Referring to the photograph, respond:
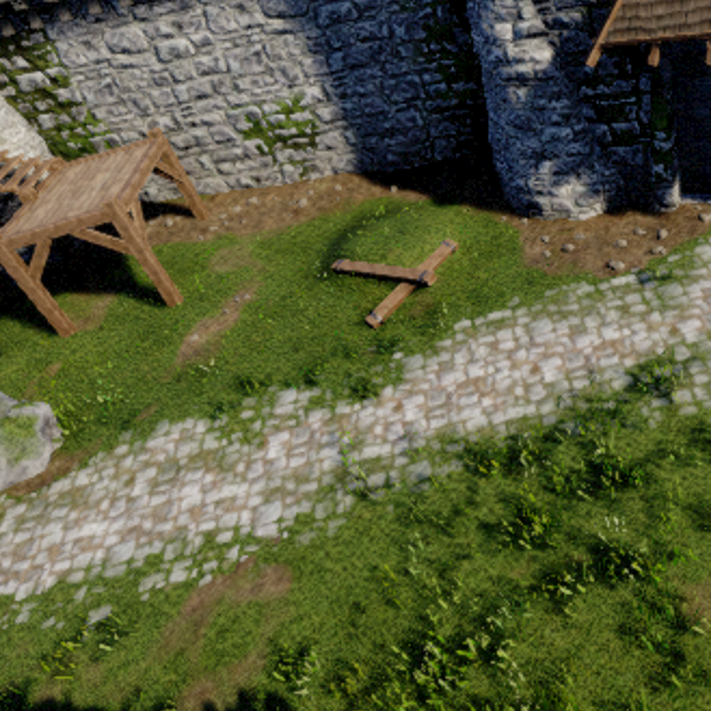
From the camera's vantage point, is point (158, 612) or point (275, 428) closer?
point (158, 612)

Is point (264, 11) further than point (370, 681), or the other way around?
point (264, 11)

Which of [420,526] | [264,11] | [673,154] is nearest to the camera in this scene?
[420,526]

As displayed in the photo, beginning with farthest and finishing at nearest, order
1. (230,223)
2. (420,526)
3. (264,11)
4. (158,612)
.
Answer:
(230,223)
(264,11)
(158,612)
(420,526)

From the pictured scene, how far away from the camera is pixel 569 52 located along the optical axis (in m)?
13.7

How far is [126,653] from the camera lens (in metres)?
12.5

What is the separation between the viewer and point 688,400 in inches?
448

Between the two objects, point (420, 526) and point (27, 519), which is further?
point (27, 519)

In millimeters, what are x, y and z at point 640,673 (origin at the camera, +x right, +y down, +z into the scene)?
(3674, 3974, 9043)

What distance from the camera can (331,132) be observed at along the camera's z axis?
65.8 feet

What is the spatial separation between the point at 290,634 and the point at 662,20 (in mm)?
12277

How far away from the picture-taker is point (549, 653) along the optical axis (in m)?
9.70

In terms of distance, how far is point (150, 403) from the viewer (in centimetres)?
1685

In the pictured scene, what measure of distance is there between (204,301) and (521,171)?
8.86 metres

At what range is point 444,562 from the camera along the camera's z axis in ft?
36.6

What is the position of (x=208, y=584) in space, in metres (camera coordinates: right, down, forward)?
(-2.25, 3.62, 12.82)

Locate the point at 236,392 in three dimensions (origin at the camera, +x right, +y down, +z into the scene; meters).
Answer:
(-2.41, 0.65, 15.98)

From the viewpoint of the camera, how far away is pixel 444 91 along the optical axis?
1804cm

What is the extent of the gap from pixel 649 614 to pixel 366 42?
48.9 feet

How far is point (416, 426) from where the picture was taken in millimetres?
13417

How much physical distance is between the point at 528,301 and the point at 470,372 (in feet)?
7.30

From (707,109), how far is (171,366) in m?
13.7

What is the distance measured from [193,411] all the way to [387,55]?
33.4 feet
